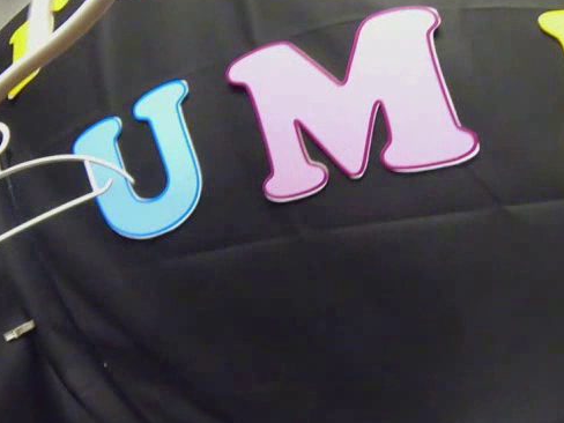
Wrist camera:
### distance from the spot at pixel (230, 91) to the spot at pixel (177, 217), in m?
It comes to 0.274 metres.

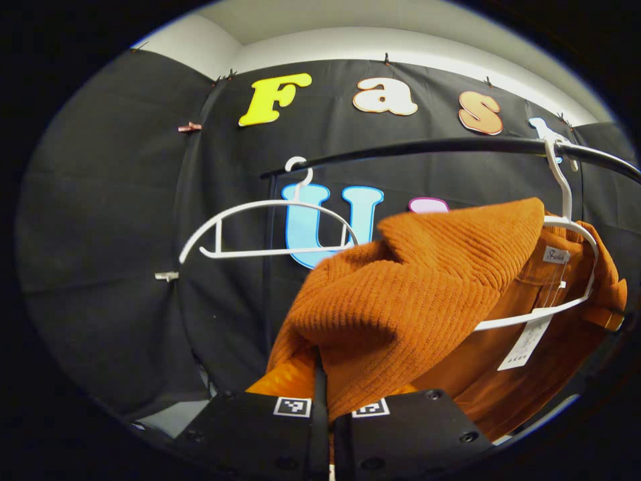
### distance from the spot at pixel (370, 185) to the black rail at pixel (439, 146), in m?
It comes to 0.466 metres.

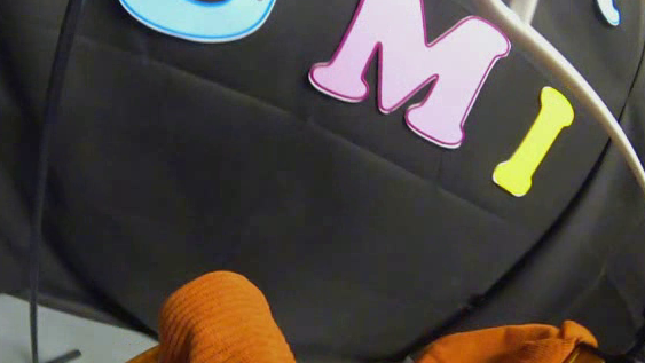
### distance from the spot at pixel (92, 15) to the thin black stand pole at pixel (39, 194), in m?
It comes to 0.377 metres.

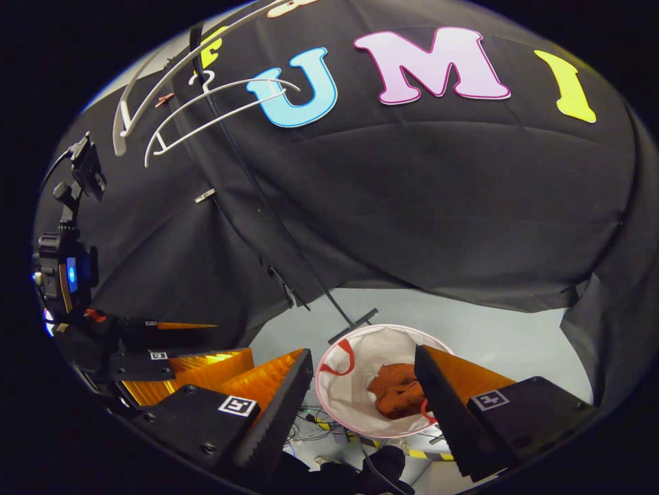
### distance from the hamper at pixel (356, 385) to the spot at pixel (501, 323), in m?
It comes to 0.758 metres.

